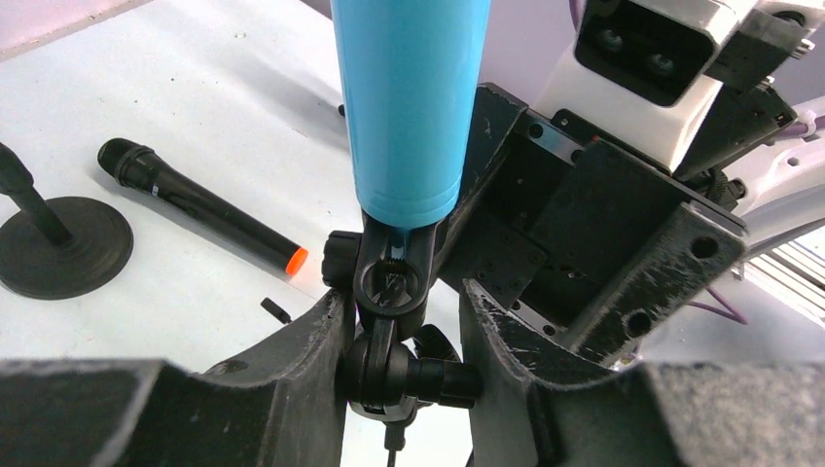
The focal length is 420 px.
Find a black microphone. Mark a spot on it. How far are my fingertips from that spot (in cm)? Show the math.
Where the fingertips would meet: pixel (411, 287), depth: about 14.9 cm
Black microphone: pixel (129, 161), depth: about 43.4 cm
Forward = object depth - fingertip depth = 43.4 - 14.9 = 28.5 cm
Right of the fingertips: about -29.8 cm
Down from the fingertips: about -9.5 cm
Total distance = sqrt(forward^2 + right^2 + down^2) = sqrt(28.5^2 + (-29.8)^2 + (-9.5)^2) = 42.3 cm
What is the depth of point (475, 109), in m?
0.159
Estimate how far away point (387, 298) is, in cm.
11.6
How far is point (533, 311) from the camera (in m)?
0.182
